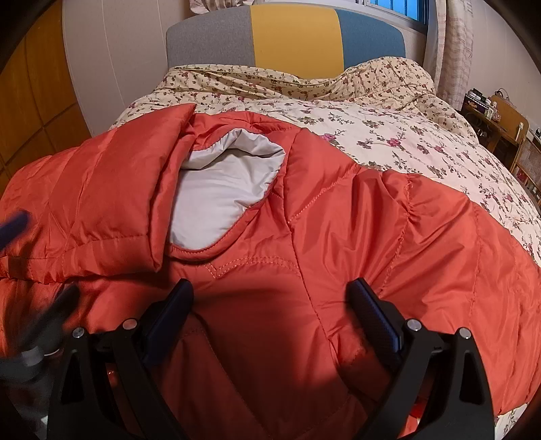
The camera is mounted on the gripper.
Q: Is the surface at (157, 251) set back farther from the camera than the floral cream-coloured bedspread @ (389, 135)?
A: no
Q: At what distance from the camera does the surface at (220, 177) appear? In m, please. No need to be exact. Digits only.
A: 0.12
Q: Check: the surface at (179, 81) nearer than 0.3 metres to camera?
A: no
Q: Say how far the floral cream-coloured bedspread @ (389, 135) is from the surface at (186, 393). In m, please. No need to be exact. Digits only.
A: 0.34
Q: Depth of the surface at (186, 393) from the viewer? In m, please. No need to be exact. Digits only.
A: 0.06
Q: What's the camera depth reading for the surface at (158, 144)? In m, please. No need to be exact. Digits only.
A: 0.10
